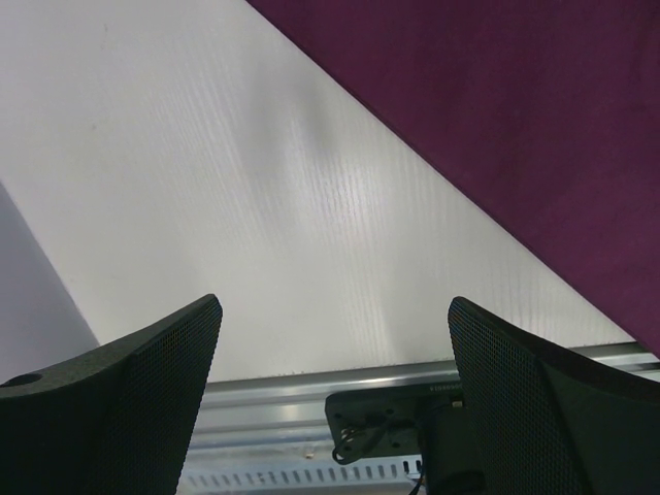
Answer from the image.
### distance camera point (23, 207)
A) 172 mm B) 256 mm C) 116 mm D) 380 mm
B) 256 mm

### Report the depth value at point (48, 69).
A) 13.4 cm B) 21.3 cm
B) 21.3 cm

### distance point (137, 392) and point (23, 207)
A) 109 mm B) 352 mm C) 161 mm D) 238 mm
D) 238 mm

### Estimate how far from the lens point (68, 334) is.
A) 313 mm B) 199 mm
A) 313 mm

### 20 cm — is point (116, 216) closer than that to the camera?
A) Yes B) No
B) No

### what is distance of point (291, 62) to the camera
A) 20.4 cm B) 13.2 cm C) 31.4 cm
A) 20.4 cm

